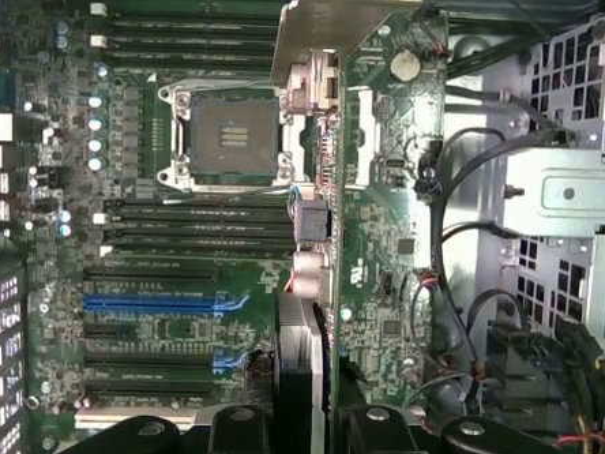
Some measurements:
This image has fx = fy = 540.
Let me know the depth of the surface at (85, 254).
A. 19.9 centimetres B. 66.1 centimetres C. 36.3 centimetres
C. 36.3 centimetres
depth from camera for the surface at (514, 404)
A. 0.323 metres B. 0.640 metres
A. 0.323 metres
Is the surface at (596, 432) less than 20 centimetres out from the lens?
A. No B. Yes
A. No
